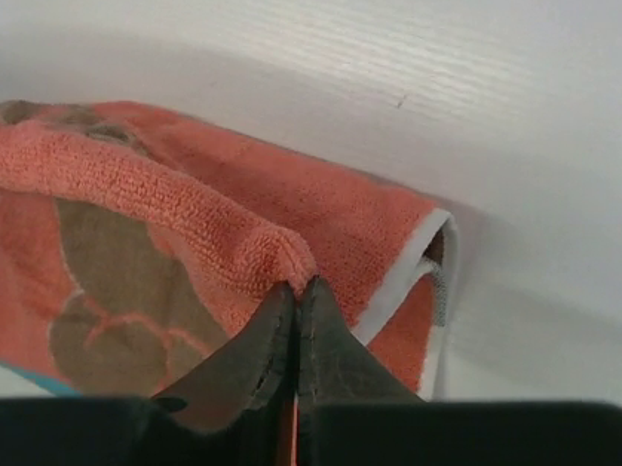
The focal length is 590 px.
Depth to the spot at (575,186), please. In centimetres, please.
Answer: It's 19.1 cm away.
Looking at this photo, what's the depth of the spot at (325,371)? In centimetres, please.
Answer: Its depth is about 8.7 cm.
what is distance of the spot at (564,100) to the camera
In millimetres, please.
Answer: About 189 mm from the camera.
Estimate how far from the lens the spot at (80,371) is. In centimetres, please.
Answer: 28.2 cm.
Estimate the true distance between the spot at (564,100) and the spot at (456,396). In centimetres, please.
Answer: 11.3 cm
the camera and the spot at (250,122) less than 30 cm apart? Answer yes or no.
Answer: yes
